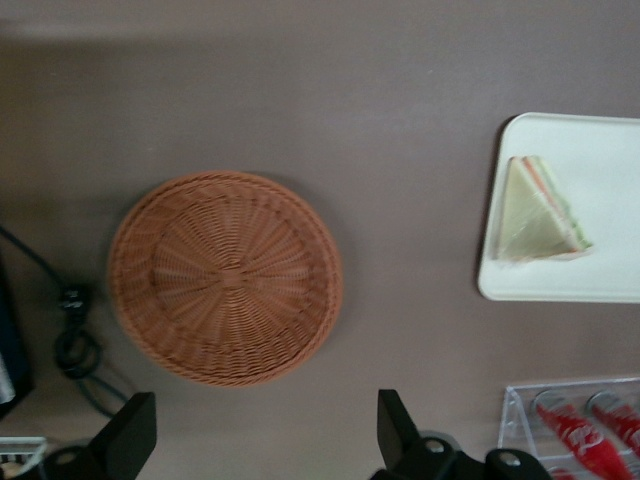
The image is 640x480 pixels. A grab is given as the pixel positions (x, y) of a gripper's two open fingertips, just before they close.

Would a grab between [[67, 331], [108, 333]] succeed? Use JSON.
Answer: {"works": false, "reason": "finger_hits_object"}

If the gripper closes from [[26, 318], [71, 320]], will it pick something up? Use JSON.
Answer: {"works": false, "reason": "finger_hits_object"}

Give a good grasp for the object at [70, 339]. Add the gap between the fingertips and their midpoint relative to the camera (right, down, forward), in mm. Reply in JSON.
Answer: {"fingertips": [[56, 329], [97, 330]], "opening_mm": 55, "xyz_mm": [-348, 120, 546]}

